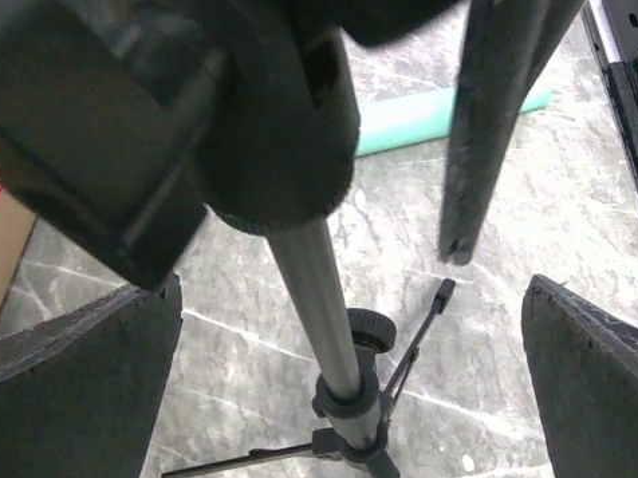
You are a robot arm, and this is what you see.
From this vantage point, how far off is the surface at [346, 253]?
37.7 cm
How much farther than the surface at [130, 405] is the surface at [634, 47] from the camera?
29.8 cm
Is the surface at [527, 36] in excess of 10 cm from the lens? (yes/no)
no
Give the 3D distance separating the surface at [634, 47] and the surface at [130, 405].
45.1 cm
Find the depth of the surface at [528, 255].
36.2 cm
